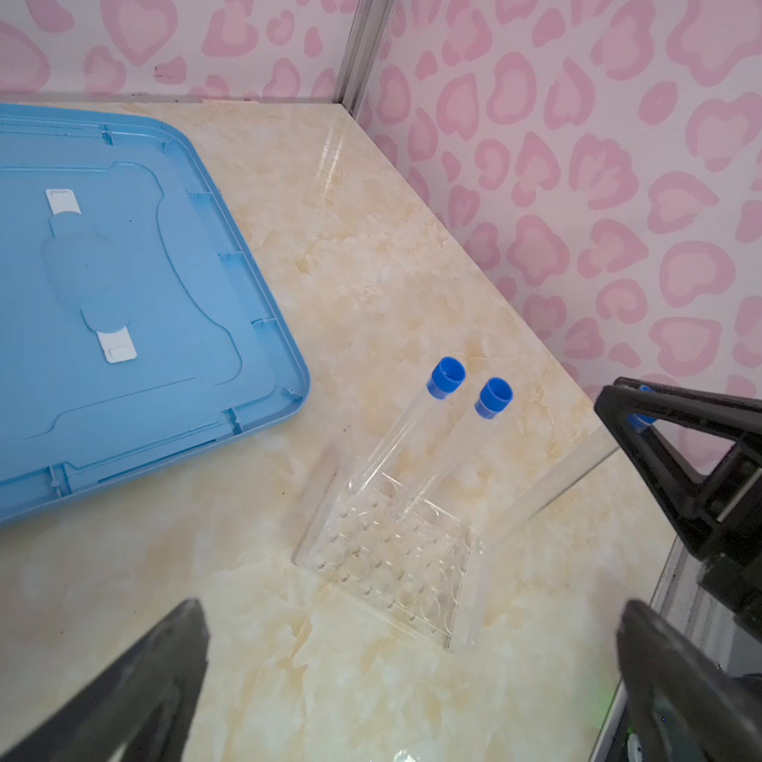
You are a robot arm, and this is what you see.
**Question:** Distance of the rack at column 394, row 561 from the gripper fingertips? Roughly is fine.
**Answer:** 0.25 meters

